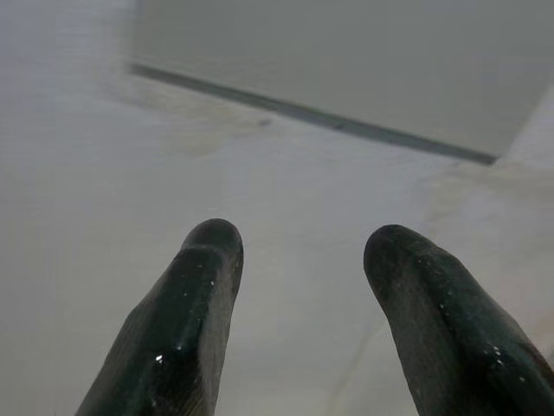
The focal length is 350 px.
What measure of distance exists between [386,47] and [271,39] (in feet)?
0.261

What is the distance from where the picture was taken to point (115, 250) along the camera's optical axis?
0.289m

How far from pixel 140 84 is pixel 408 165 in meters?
0.214

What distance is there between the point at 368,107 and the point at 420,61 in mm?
46

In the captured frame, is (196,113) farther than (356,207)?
No

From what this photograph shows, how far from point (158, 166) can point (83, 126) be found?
54 millimetres

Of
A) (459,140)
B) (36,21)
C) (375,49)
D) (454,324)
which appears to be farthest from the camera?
(459,140)

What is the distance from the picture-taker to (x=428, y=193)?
0.317 m

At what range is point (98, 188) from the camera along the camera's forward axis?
0.258 m

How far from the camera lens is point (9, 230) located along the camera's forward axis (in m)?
0.263

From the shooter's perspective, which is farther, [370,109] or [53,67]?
[370,109]

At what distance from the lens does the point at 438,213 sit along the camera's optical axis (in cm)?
33.3

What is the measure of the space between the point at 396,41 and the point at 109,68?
187 millimetres

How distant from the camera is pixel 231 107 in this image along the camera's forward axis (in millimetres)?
243

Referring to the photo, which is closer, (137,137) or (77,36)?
(77,36)

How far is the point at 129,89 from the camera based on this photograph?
22.6 centimetres

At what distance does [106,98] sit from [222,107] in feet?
0.241

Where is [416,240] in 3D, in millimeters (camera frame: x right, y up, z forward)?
(33, -8, 85)

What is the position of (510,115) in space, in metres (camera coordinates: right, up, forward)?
(0.189, 0.075, 0.288)

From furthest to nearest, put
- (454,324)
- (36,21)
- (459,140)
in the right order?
1. (459,140)
2. (36,21)
3. (454,324)

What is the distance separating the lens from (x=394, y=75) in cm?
25.1

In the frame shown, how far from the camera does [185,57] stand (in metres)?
0.221

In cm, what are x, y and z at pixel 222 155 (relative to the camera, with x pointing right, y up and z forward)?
(-4.2, 3.8, 26.2)
